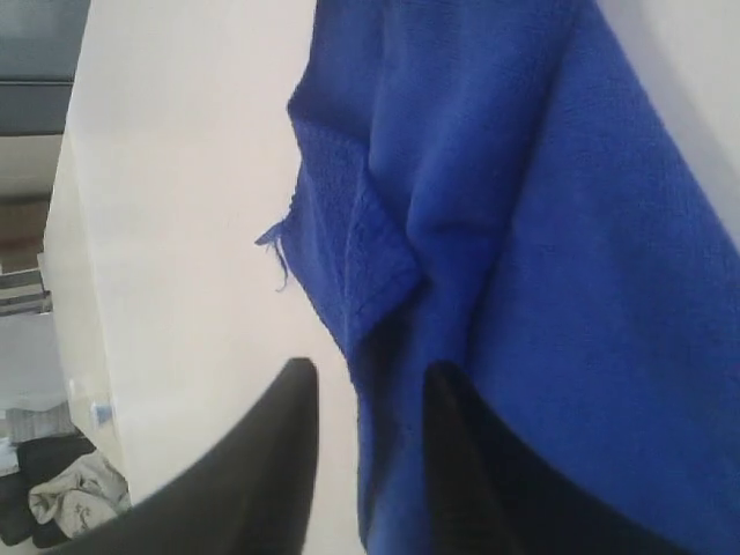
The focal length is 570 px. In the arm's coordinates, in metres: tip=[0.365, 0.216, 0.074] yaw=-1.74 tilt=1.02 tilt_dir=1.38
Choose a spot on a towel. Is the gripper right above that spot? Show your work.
Towel: at (519, 231)
Going straight down, the gripper lands at: (540, 344)
Error right in the image: about -0.012 m
Error up in the image: about 0.026 m
Image right, in the arm's axes = (cos(yaw), sin(yaw)) = (cos(-1.74), sin(-1.74)) = (-0.168, -0.986)
Image up, in the arm's axes = (-sin(yaw), cos(yaw)) = (0.986, -0.168)
Move = error right * image right + error up * image up = -0.012 * (-0.168, -0.986) + 0.026 * (0.986, -0.168) = (0.028, 0.007) m
Target = tip + move = (0.365, 0.216) + (0.028, 0.007) = (0.393, 0.223) m
Length of the move = sqrt(0.028^2 + 0.007^2) = 0.029 m
Lined up (within 0.02 m)? 0.029 >= 0.02, so no
